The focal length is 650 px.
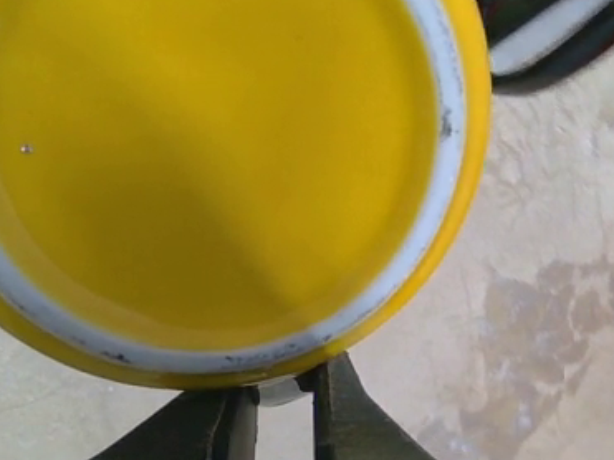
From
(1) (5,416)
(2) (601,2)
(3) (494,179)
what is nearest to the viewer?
(2) (601,2)

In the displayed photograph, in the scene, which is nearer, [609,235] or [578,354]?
[609,235]

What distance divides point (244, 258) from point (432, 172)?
29 mm

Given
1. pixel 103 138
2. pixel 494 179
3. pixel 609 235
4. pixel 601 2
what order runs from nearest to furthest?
pixel 103 138
pixel 601 2
pixel 494 179
pixel 609 235

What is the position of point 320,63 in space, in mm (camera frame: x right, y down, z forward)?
(2, -21, 82)

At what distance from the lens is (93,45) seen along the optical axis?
0.076 meters

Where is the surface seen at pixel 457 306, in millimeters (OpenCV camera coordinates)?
(64, 33, 272)

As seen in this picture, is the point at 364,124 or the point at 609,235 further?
the point at 609,235

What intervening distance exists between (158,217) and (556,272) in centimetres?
23.9

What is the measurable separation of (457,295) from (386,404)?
0.191 feet

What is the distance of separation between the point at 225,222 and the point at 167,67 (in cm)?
2.1

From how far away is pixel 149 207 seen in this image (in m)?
0.084

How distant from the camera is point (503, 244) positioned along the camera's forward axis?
0.874 ft

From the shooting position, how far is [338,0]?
8.0cm

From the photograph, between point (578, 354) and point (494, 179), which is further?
point (578, 354)

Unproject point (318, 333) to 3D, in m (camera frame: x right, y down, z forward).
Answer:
(0.002, 0.016, 0.097)

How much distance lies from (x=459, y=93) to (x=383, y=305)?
0.033m

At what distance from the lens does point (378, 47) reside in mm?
82

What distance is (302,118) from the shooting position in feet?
0.275

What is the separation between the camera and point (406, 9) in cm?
8.0

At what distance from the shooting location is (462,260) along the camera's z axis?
0.861 ft

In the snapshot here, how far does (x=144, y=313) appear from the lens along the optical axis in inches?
3.51
